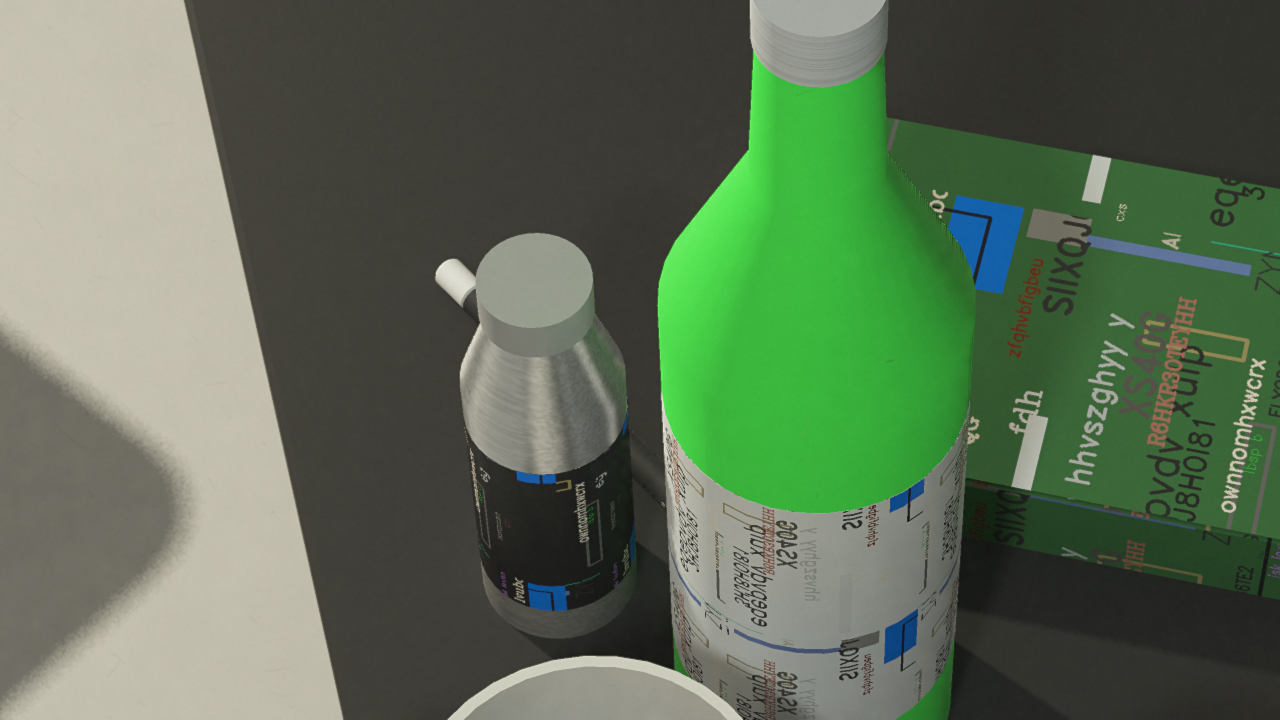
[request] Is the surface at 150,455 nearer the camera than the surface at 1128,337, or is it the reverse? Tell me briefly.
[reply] The surface at 1128,337.
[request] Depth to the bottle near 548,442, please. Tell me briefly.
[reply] Estimated at 1.035 m.
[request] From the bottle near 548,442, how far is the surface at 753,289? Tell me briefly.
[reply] About 0.136 m apart.
